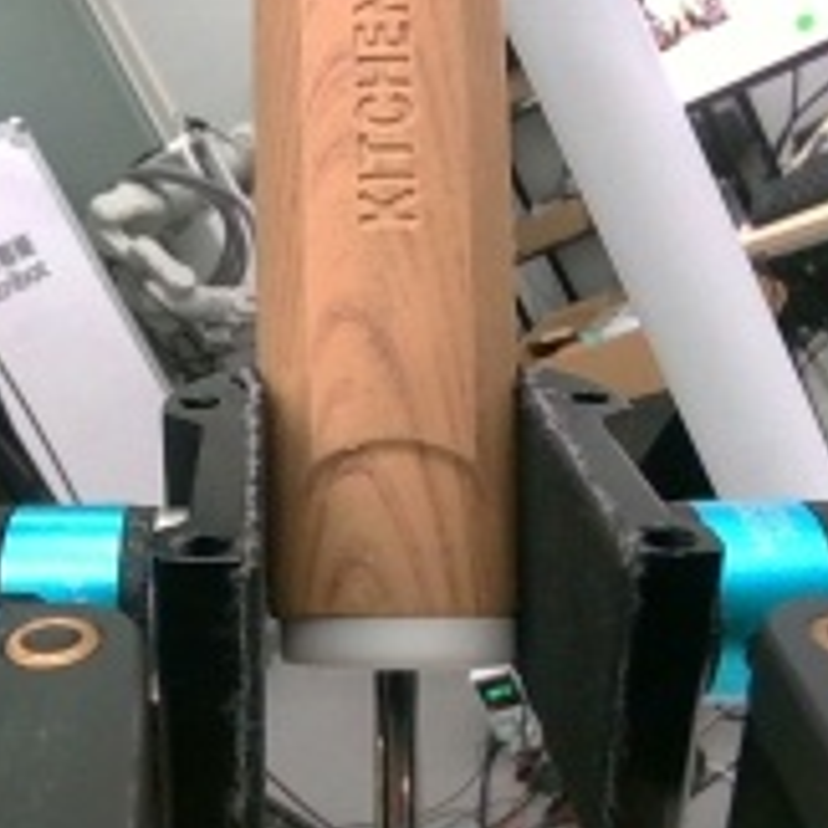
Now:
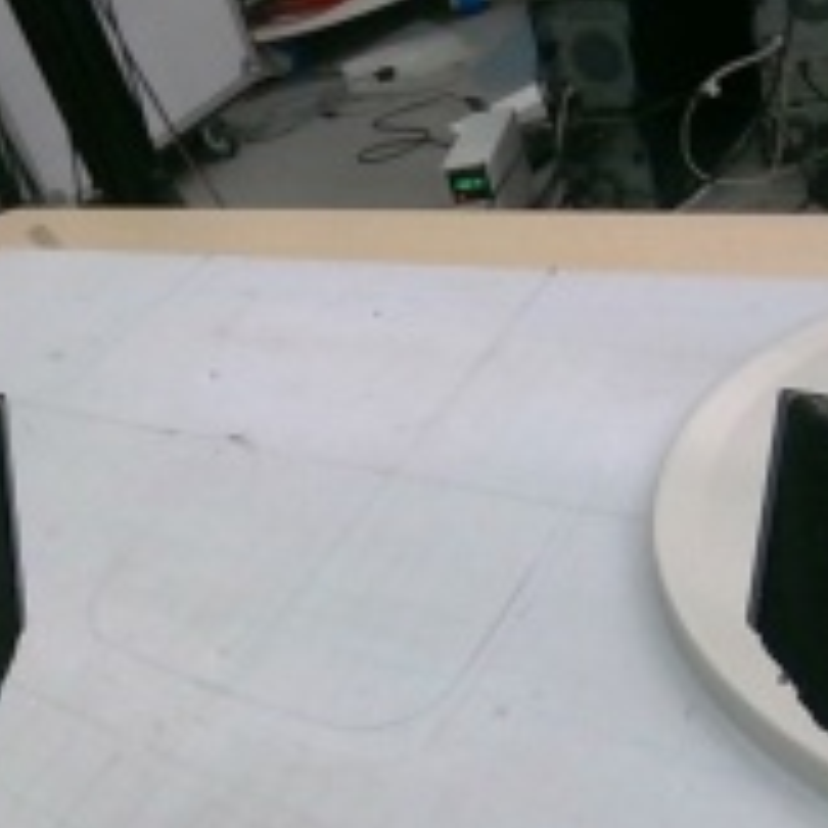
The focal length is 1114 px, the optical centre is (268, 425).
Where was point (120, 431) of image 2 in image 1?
out of view
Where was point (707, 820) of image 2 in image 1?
out of view
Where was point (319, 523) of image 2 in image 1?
out of view
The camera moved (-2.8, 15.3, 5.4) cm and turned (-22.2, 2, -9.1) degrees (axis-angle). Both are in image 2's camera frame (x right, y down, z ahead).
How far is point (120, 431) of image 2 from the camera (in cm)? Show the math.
Same point in image 1: out of view, so can't triangulate
Depth by eye ≈ 47.4 cm
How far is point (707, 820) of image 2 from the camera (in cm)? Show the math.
Same point in image 1: out of view, so can't triangulate
Depth by eye ≈ 24.5 cm
